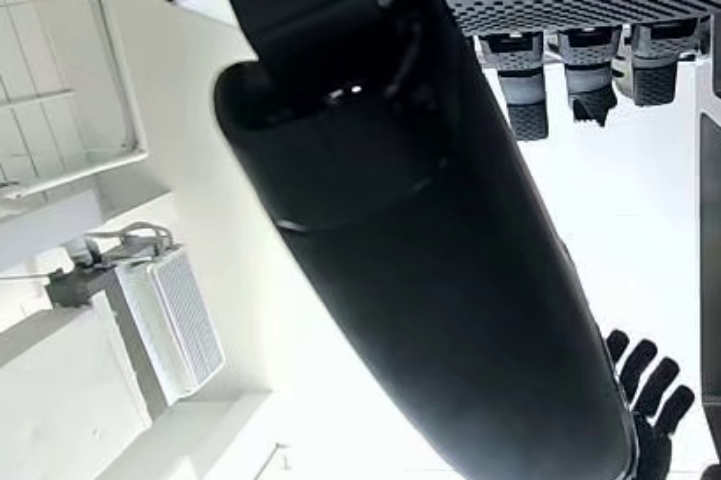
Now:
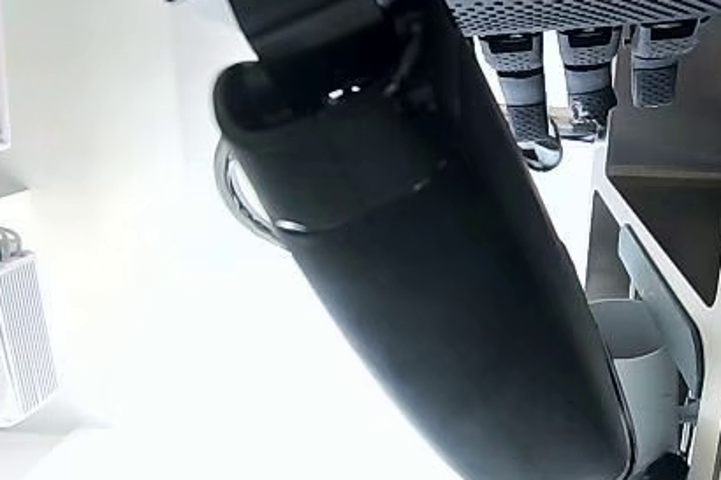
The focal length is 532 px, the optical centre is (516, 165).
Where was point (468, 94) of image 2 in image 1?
on the gripper
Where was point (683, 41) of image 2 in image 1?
on the gripper
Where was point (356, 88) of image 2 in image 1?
on the gripper
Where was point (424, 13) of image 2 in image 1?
on the gripper
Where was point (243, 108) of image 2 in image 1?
on the gripper
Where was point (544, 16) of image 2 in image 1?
on the gripper
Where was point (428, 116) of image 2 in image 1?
on the gripper
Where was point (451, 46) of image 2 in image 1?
on the gripper
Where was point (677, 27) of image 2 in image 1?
on the gripper
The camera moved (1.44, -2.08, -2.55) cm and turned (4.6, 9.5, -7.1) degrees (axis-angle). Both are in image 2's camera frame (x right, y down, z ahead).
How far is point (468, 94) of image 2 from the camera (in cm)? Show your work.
Match in image 1: it moves with the camera, so can't triangulate
Depth by eye ≈ 6.5 cm
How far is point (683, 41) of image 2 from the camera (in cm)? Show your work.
Match in image 1: it moves with the camera, so can't triangulate
Depth by eye ≈ 15.0 cm
